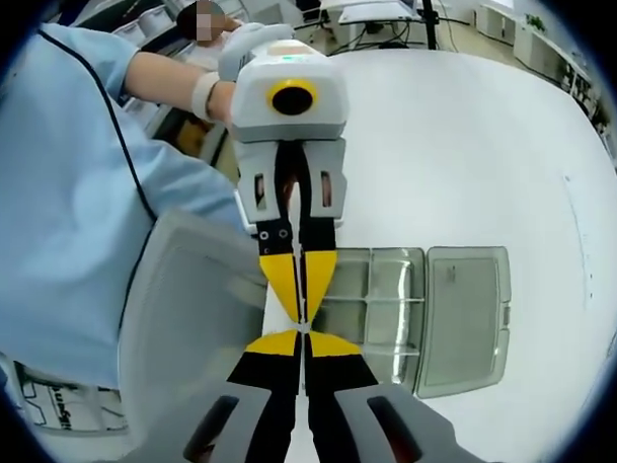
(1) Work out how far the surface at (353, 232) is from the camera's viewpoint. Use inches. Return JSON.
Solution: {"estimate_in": 11}
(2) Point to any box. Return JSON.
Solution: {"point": [378, 327]}
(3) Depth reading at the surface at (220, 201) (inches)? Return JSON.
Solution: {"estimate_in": 12}
